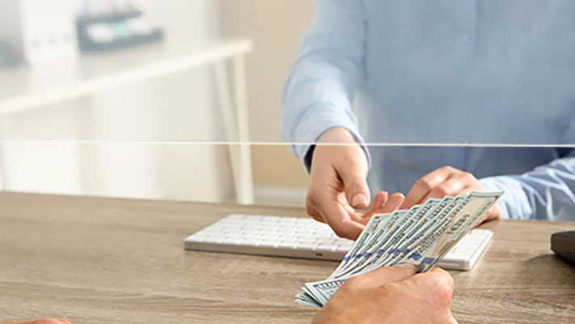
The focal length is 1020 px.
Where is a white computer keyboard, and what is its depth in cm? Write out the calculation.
Location: (305, 240)
Edges: (186, 238), (484, 248)
Span in pixels = √((484 - 186)² + (248 - 238)²) = 298 px
True span ≈ 27.0 cm
Distance from the camera = focal length · true span / span in pixels = 1020 · 27.0 / 298 = 92.4 cm
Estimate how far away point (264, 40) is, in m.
0.77
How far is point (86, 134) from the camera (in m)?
0.81
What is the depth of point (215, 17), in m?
0.77
